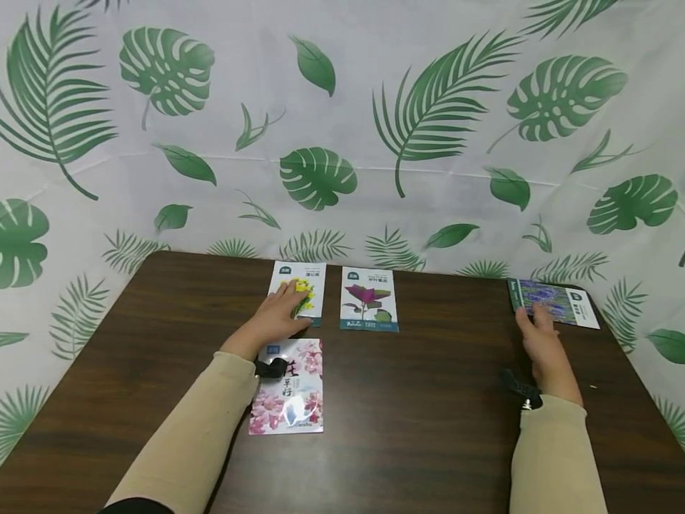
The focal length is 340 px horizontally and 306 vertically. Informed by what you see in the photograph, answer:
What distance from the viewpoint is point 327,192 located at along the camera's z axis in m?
0.669

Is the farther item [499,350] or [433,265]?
[433,265]

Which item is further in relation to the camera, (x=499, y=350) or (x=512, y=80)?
(x=499, y=350)

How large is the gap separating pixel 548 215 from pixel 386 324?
0.397m

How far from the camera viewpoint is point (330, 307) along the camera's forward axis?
0.696m

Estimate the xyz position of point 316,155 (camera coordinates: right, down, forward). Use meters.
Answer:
(-0.047, -0.203, 0.613)

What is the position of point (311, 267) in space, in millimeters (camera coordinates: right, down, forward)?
(-70, 27, 765)

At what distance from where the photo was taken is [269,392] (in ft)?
1.839

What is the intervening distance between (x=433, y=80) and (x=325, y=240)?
15.43 inches

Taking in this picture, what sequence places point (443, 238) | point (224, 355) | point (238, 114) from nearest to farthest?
point (224, 355), point (238, 114), point (443, 238)

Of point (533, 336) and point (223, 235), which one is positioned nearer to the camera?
point (533, 336)

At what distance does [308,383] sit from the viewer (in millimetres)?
577

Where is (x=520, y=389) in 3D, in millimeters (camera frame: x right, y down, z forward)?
(281, 231, 539)

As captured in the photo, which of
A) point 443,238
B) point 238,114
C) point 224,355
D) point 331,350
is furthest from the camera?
point 443,238

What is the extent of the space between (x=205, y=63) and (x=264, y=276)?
0.450 meters

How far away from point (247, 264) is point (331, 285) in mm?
209

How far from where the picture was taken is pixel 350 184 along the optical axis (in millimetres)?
648

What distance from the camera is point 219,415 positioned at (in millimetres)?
461

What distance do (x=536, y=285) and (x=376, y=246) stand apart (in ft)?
1.284

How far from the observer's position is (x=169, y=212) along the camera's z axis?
71.2 centimetres

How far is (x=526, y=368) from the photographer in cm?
61.7

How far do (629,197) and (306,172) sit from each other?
59.8 centimetres

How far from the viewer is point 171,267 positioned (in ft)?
2.475
